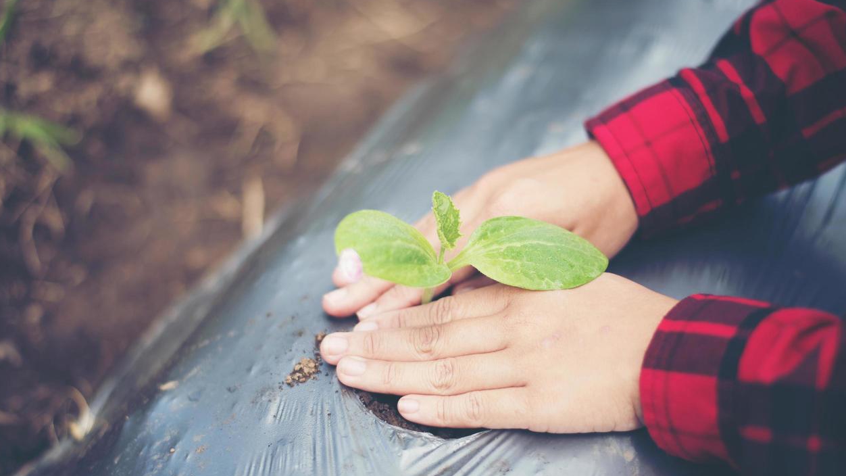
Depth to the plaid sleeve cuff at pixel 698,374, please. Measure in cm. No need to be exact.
~34 centimeters
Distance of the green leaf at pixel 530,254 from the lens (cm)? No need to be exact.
~37 centimeters
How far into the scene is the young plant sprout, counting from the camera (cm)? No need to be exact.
~38 centimeters
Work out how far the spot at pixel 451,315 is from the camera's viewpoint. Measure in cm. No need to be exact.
~40 centimeters
